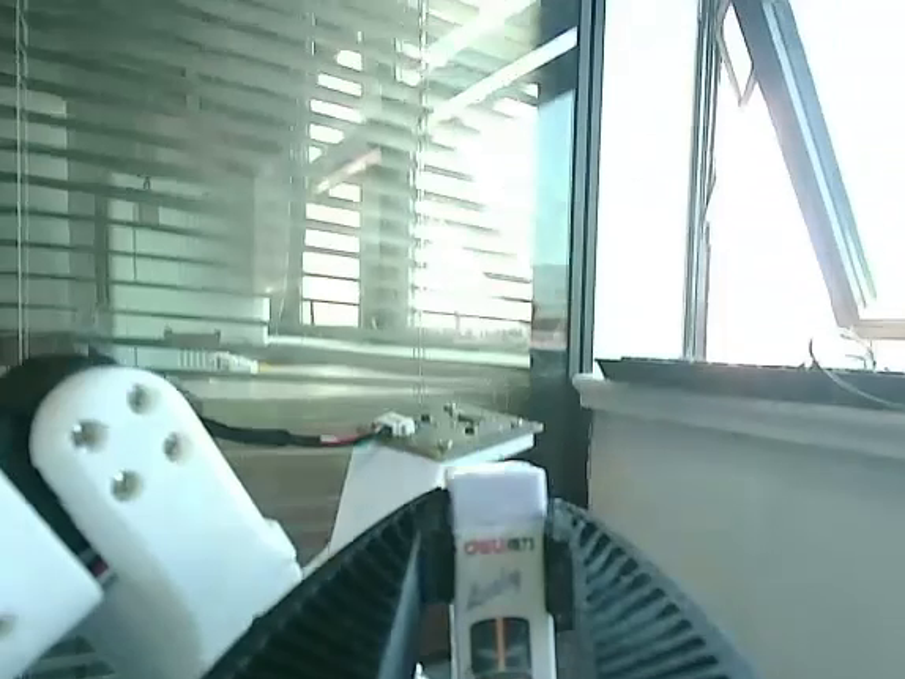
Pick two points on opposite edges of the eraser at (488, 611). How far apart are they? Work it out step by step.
True size ≈ 1.6 cm
Opposite edges: (453, 613), (546, 608)
Apparent size = sqrt((546 - 453)^2 + (613 - 608)^2) = 93 px
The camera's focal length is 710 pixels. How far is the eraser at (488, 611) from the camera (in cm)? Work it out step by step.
Depth = focal length * true size / apparent size = 710 * 1.6 / 93 = 12.2 cm
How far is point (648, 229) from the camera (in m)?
0.797
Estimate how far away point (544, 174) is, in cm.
77.0
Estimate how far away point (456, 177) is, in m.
0.724
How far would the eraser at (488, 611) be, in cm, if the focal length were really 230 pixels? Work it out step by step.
Depth = focal length * true size / apparent size = 230 * 1.6 / 93 = 4.0 cm
